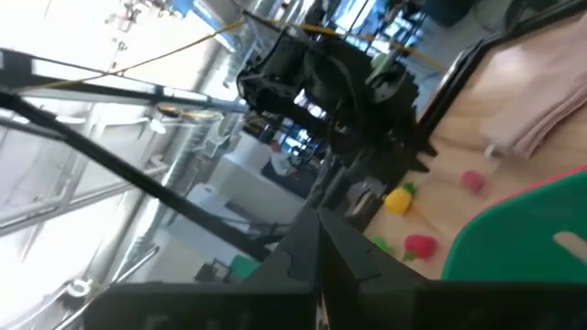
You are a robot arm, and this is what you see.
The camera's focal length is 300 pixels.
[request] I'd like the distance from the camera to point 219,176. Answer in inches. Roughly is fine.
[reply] The distance between the lens and point 219,176 is 179 inches.
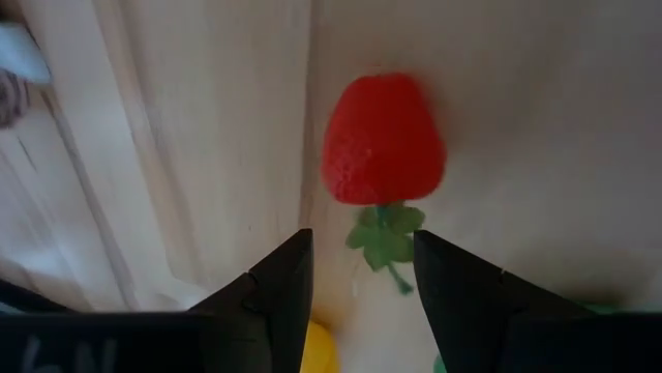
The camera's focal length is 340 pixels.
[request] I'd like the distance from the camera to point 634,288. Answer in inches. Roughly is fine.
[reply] The distance between the lens and point 634,288 is 5 inches.
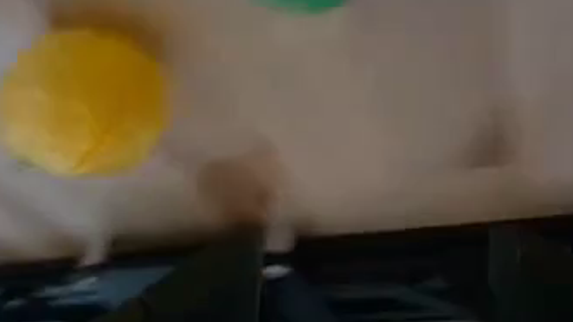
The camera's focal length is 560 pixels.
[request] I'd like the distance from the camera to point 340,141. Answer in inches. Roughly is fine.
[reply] The distance between the lens and point 340,141 is 9 inches.
